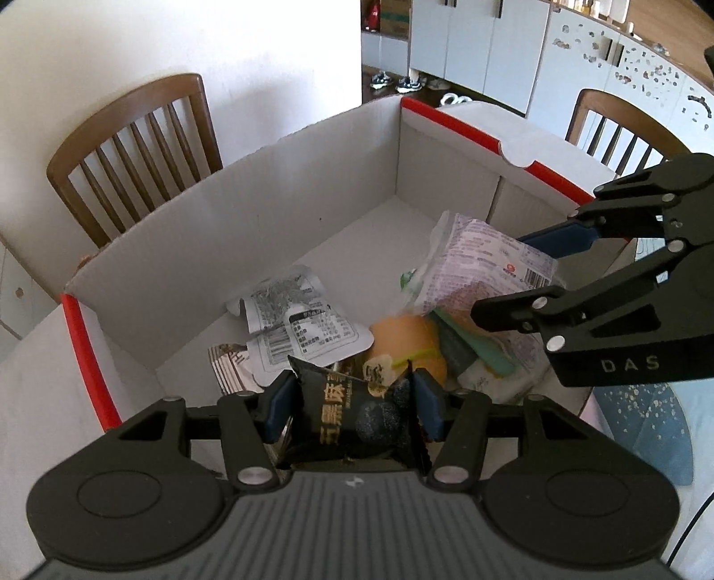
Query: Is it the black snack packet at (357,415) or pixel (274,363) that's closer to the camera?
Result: the black snack packet at (357,415)
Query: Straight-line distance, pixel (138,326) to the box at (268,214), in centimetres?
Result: 11.5 centimetres
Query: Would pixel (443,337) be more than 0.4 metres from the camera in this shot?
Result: no
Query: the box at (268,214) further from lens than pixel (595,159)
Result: no
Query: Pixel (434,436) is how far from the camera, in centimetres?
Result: 9.2 centimetres
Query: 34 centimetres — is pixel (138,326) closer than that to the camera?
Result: yes
